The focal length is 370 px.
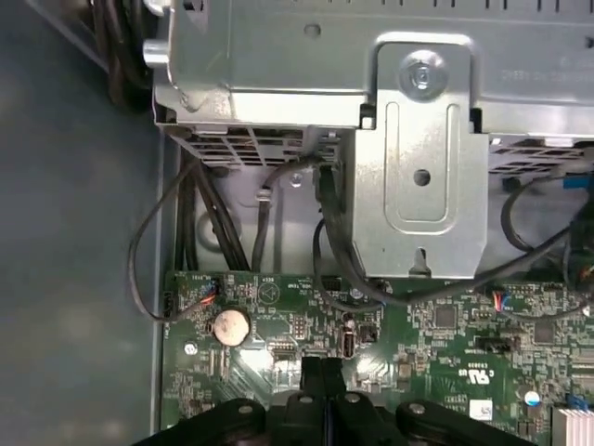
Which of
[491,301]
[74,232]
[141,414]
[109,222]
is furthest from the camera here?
[491,301]

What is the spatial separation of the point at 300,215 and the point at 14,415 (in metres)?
0.161

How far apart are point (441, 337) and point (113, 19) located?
21.5cm

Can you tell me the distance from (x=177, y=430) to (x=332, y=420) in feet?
0.146

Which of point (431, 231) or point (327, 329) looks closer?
point (431, 231)

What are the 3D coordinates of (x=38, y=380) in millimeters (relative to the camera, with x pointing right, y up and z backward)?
(-77, -46, -109)

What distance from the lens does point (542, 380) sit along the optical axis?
211mm

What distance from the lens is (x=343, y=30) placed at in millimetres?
131

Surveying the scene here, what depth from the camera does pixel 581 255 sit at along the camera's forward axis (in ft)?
0.703

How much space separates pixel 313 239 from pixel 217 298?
0.066 meters

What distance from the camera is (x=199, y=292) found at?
211mm

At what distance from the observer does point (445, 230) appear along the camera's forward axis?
0.427ft

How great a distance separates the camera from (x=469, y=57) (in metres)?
0.131

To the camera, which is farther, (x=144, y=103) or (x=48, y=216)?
(x=144, y=103)

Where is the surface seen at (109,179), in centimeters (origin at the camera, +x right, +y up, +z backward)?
(-7.7, 2.0, -15.2)

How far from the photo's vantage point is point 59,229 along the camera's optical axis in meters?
0.120

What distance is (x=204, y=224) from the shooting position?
22.7 cm
